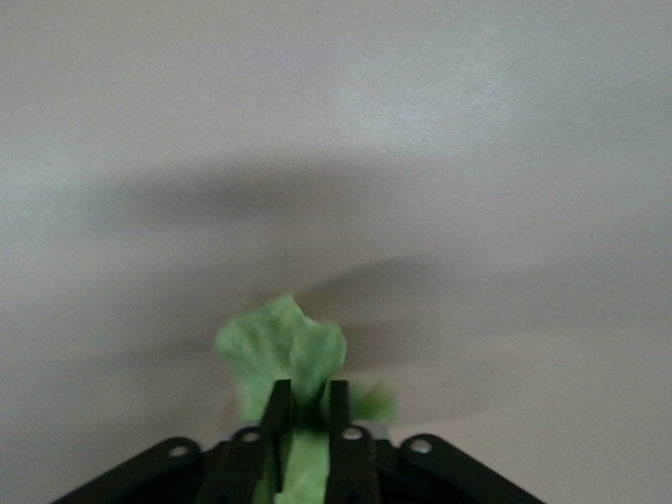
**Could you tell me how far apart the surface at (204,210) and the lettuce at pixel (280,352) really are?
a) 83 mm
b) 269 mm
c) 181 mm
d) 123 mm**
a) 83 mm

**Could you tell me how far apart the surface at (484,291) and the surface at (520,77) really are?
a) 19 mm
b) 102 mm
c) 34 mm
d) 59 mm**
b) 102 mm

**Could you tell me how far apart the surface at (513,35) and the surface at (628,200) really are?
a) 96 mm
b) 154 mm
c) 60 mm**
a) 96 mm

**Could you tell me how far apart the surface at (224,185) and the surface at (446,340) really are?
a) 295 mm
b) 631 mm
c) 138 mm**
c) 138 mm

